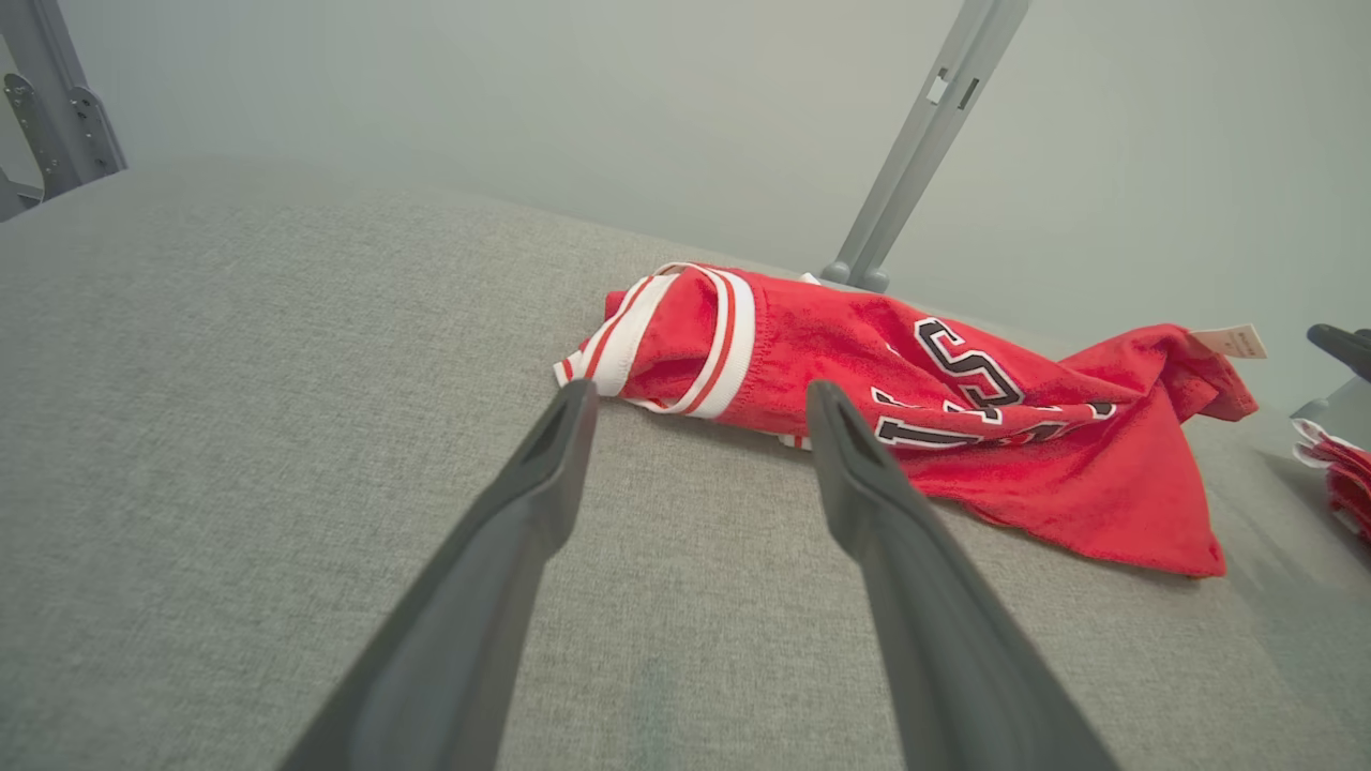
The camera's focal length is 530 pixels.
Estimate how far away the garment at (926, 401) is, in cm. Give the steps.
True span ~ 28.9 cm
Edges: (592, 336), (1191, 453)
Span in pixels = sqrt((1191 - 592)**2 + (453 - 336)**2) = 610 px
Depth = focal length * true span / span in pixels = 530 * 28.9 / 610 = 25.1 cm
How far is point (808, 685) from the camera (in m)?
0.17
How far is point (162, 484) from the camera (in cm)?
16.6
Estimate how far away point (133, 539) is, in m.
0.15
